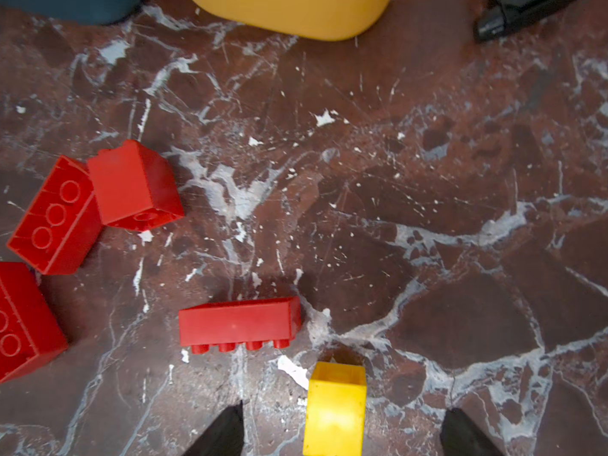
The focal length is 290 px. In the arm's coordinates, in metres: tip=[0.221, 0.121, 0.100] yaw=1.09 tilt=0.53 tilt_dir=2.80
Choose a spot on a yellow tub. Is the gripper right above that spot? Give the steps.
Yellow tub: pixel (317, 18)
Where the gripper would land: (348, 347)
Gap right in the picture ≈ -0.014 m
Gap up in the picture ≈ 0.181 m
Picture right, in the arm's axes = (cos(yaw), sin(yaw)) = (cos(1.09), sin(1.09)) = (0.462, 0.887)
Picture up, in the arm's axes = (-sin(yaw), cos(yaw)) = (-0.887, 0.462)
Move = gap right · picture right + gap up · picture up = -0.014 · (0.462, 0.887) + 0.181 · (-0.887, 0.462) = (-0.167, 0.071) m
Target = tip + move = (0.221, 0.121) + (-0.167, 0.071) = (0.054, 0.192) m
Distance to move = √((-0.167)² + 0.071²) = 0.181 m
Lined up (within 0.02 m)? 0.181 ≥ 0.02, so no
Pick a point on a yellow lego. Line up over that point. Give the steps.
Yellow lego: pixel (337, 395)
Where the gripper would land: (348, 347)
Gap right in the picture ≈ -0.005 m
Gap up in the picture ≈ -0.016 m
Picture right, in the arm's axes = (cos(yaw), sin(yaw)) = (cos(1.09), sin(1.09)) = (0.462, 0.887)
Picture up, in the arm's axes = (-sin(yaw), cos(yaw)) = (-0.887, 0.462)
Move = gap right · picture right + gap up · picture up = -0.005 · (0.462, 0.887) + (-0.016) · (-0.887, 0.462) = (0.012, -0.012) m
Target = tip + move = (0.221, 0.121) + (0.012, -0.012) = (0.233, 0.109) m
Distance to move = √(0.012² + (-0.012)²) = 0.017 m
Lined up already (within 0.02 m)? 0.017 < 0.02, so yes
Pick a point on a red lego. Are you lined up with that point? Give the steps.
Red lego: pixel (132, 174)
Where the gripper would land: (348, 347)
Gap right in the picture ≈ -0.122 m
Gap up in the picture ≈ 0.099 m
Picture right, in the arm's axes = (cos(yaw), sin(yaw)) = (cos(1.09), sin(1.09)) = (0.462, 0.887)
Picture up, in the arm's axes = (-sin(yaw), cos(yaw)) = (-0.887, 0.462)
Move = gap right · picture right + gap up · picture up = -0.122 · (0.462, 0.887) + 0.099 · (-0.887, 0.462) = (-0.144, -0.062) m
Target = tip + move = (0.221, 0.121) + (-0.144, -0.062) = (0.077, 0.059) m
Distance to move = √((-0.144)² + (-0.062)²) = 0.157 m
Lined up (within 0.02 m)? 0.157 ≥ 0.02, so no
